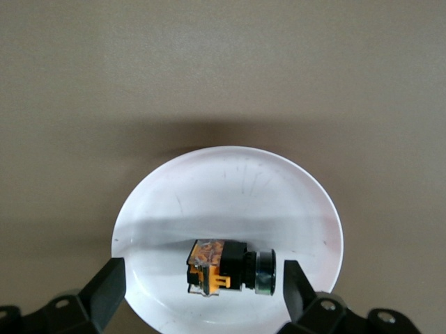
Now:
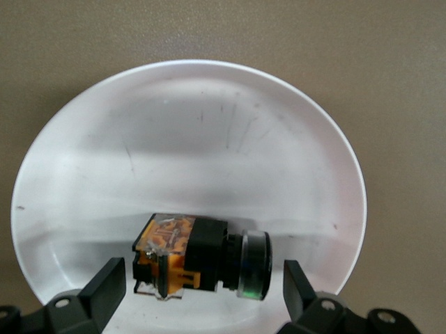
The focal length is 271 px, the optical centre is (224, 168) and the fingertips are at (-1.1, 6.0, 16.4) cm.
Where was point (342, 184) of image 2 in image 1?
[324, 213]
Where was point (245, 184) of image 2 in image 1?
[257, 217]
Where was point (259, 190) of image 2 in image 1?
[267, 220]
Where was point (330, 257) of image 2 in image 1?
[322, 265]
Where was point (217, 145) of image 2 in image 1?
[236, 191]
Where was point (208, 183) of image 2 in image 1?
[231, 217]
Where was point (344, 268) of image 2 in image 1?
[333, 273]
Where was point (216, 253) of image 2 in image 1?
[239, 264]
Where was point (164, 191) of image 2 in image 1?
[202, 224]
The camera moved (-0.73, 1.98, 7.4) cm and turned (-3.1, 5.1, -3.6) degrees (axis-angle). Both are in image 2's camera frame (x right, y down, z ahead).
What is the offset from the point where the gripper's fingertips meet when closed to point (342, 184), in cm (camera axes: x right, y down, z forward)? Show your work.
In image 1: (324, 213)
Lens distortion: small
With the camera's turn undone = (324, 213) rotated by (3.1, -5.1, 3.6) degrees = (294, 202)
Disparity in x = 294 - 342 = -48 px
Pixels from centre = 294 - 224 = 70 px
Depth = (focal length * move right - pixels from centre * move ahead) / disparity = (271 * (-0.73) - 70 * 7.4) / (-48) = (-197.83 - 518) / (-48) = -715.83 / (-48) = 14.9 cm
Right of the camera = (x - centre x) * depth / focal length = (342 - 224) * 14.9 / 271 = 6.5 cm
Down from the camera = (y - centre y) * depth / focal length = (184 - 168) * 14.9 / 271 = 0.9 cm
Offset = (right, down, depth) - fingertips = (6.5, 0.9, 14.9) - (-1.1, 6.0, 16.4) = (7.6, -5.1, -1.5) cm
If I closed now, would that point be between the fingertips? no
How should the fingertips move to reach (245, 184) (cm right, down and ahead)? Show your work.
In image 1: (257, 217)
Lens distortion: small
With the camera's turn undone = (257, 217) rotated by (3.1, -5.1, 3.6) degrees = (230, 203)
Disparity in y = 203 - 184 = 19 px
Pixels from centre = 203 - 168 = 35 px
Depth = (focal length * move down - pixels from centre * move ahead) / disparity = (271 * 1.98 - 35 * 7.4) / 19 = (536.58 - 259) / 19 = 277.58 / 19 = 14.6 cm
Right of the camera = (x - centre x) * depth / focal length = (245 - 224) * 14.6 / 271 = 1.1 cm
Down from the camera = (y - centre y) * depth / focal length = (184 - 168) * 14.6 / 271 = 0.9 cm
Offset = (right, down, depth) - fingertips = (1.1, 0.9, 14.6) - (-1.1, 6.0, 16.4) = (2.2, -5.1, -1.8) cm
If I closed now, would that point be between the fingertips? no
